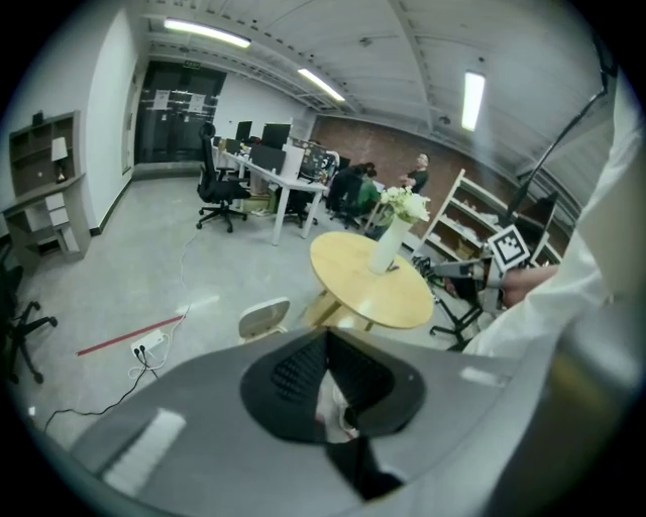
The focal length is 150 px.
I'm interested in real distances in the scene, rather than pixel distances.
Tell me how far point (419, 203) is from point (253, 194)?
230.2cm

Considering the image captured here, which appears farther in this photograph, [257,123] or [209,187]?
[257,123]

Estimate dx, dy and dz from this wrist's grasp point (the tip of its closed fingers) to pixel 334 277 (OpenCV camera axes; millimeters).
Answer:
(24, 40, 393)

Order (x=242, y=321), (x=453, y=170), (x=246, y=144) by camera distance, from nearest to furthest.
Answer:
(x=242, y=321), (x=246, y=144), (x=453, y=170)

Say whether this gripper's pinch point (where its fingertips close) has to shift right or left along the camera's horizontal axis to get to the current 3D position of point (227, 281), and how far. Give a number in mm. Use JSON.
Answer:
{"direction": "left", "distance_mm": 808}

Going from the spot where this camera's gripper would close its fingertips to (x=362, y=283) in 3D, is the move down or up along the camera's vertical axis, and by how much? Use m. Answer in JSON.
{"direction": "down", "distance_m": 0.067}

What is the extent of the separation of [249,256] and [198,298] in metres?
0.643

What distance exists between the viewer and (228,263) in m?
1.267

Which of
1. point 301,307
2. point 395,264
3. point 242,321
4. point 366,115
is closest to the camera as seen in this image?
point 242,321

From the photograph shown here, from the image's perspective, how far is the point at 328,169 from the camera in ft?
7.117

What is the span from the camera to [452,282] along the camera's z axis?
27.7 cm

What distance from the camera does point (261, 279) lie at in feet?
4.189

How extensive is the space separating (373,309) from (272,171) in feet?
5.269

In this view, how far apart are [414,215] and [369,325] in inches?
26.58

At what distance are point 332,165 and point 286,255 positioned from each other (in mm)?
1553

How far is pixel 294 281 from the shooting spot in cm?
140.0

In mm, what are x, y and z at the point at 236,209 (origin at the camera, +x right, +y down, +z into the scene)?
(-1383, -627, 2146)

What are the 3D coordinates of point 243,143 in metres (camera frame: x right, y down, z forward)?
(-1.319, -1.717, 2.001)

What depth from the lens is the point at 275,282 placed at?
1.306 meters

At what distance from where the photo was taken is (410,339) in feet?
4.012

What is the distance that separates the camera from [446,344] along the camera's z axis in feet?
4.129

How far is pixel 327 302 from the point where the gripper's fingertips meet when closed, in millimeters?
899

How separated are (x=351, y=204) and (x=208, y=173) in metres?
2.322

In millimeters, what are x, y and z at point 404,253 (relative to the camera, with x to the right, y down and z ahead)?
(1738, 98, 3114)

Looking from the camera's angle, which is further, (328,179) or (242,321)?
(328,179)

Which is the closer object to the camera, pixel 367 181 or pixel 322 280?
pixel 322 280

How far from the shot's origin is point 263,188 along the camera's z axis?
7.183 feet
